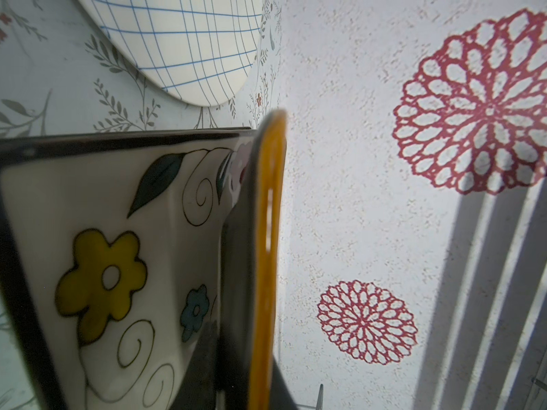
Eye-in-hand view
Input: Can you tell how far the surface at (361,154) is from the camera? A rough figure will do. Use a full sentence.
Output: From the lens, the surface at (361,154) is about 17 in away.
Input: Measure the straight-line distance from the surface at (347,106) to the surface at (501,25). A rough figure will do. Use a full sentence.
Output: The direct distance between the surface at (347,106) and the surface at (501,25) works out to 7 in.
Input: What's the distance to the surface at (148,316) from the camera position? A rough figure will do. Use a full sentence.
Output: Looking through the camera, the surface at (148,316) is about 5 in away.
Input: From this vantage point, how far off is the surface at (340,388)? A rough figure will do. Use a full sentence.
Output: The range from the camera to the surface at (340,388) is 22 in.
